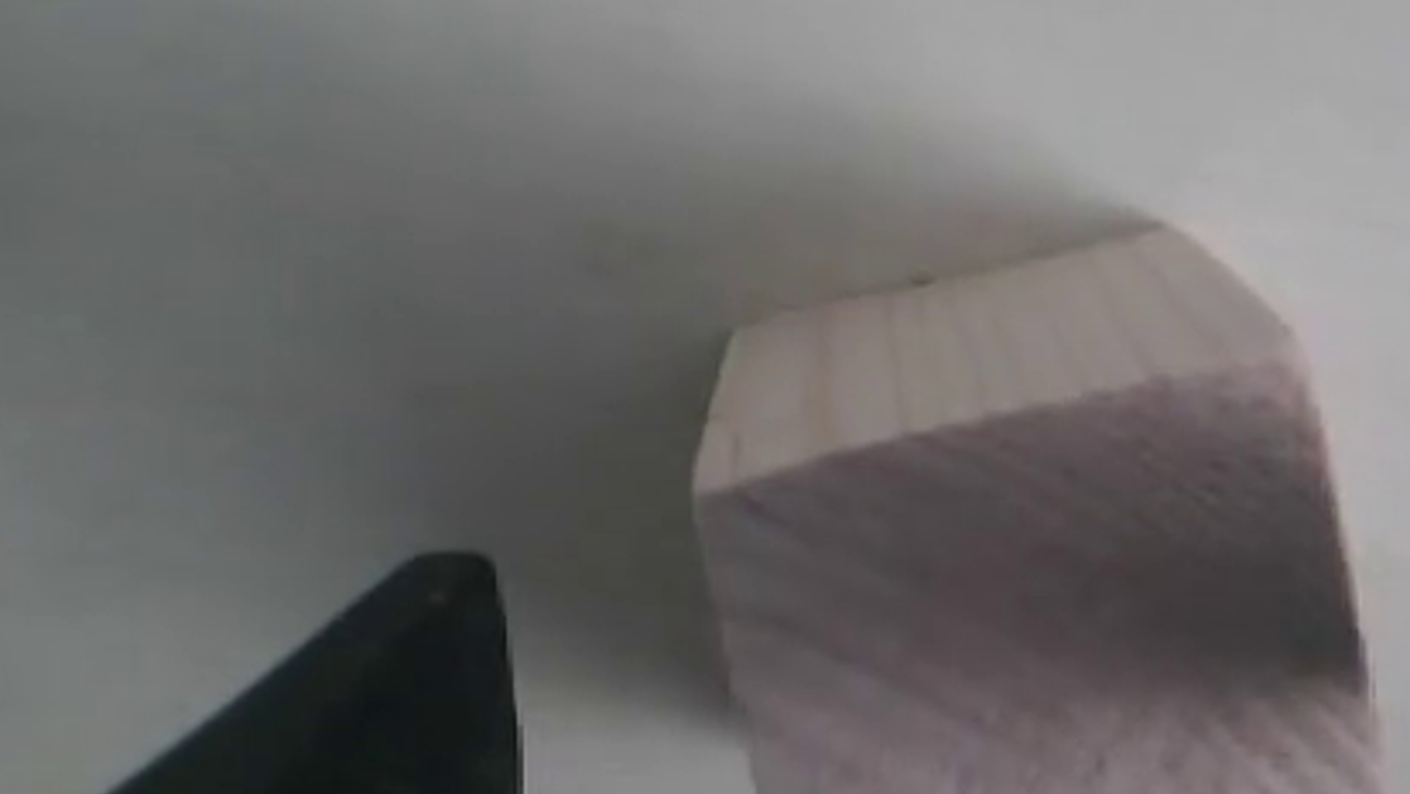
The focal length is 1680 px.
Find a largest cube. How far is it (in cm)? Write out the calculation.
Pixel: (1018, 508)
Opposite edges: (745, 707), (1346, 572)
Size in pixels = √((1346 − 745)² + (707 − 572)²) = 616 px
Actual size ≈ 4.5 cm
Depth = focal length × actual size / size in pixels = 1680 × 4.5 / 616 = 12.3 cm
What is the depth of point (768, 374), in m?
0.15
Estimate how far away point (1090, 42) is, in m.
0.17
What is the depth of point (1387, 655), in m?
0.18
